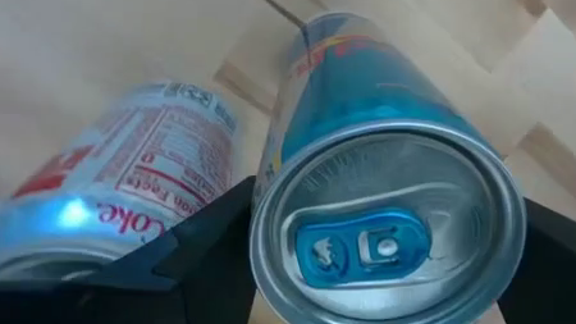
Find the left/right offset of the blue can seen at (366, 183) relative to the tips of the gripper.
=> left by 0.004 m
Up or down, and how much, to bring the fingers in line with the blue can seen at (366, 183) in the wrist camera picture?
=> up by 0.019 m
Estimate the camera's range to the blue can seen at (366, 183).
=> roughly 0.075 m
